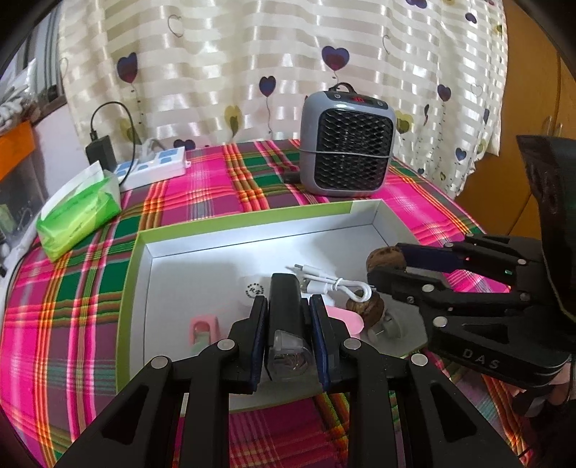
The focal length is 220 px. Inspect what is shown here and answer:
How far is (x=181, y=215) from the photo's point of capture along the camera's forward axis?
235mm

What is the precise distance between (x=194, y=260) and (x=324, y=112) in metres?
0.195

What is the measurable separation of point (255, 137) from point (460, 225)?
0.419 meters

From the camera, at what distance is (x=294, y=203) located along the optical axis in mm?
259

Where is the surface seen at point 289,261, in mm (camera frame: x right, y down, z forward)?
(1, 15, 194)

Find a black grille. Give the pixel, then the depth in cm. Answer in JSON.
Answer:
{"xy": [347, 144], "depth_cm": 22.3}

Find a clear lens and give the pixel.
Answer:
[290, 358]

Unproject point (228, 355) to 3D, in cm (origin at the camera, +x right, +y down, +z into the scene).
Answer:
(-2.1, 4.0, 7.1)

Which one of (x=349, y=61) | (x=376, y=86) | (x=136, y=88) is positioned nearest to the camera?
(x=136, y=88)

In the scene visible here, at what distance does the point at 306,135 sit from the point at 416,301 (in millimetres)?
200

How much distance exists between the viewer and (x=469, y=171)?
2.037ft

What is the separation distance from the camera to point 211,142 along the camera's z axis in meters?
0.402

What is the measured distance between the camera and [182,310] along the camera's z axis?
151 millimetres

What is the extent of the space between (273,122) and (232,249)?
1.110 ft

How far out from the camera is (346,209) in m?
0.210

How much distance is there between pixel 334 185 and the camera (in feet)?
0.827

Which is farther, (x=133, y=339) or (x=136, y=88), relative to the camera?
(x=136, y=88)

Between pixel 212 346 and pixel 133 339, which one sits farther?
pixel 133 339

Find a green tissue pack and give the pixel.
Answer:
[81, 209]

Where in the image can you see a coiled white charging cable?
(328, 284)

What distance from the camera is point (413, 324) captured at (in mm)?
153
